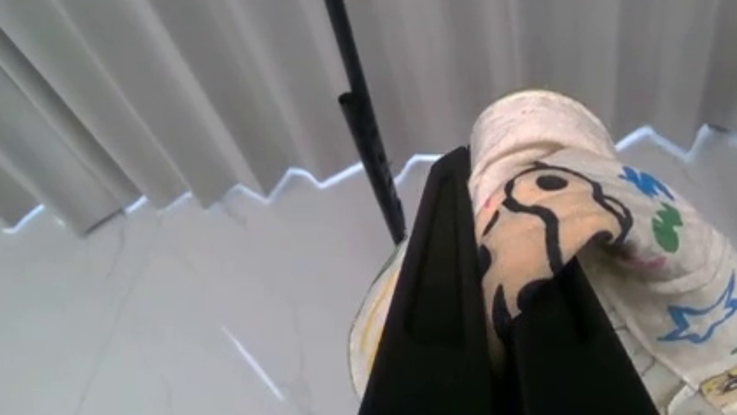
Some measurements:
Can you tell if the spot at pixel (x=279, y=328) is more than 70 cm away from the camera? yes
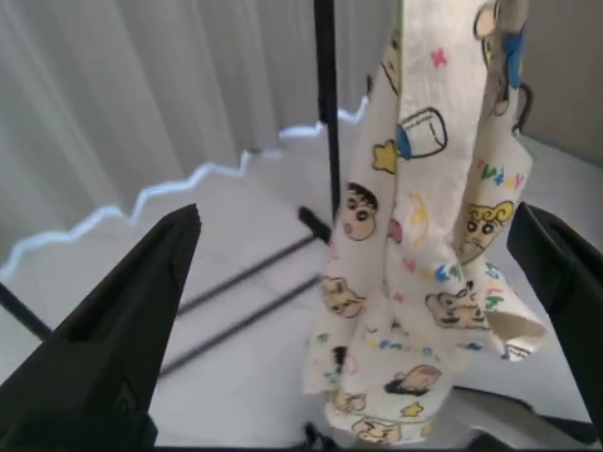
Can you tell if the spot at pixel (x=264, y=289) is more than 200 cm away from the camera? no
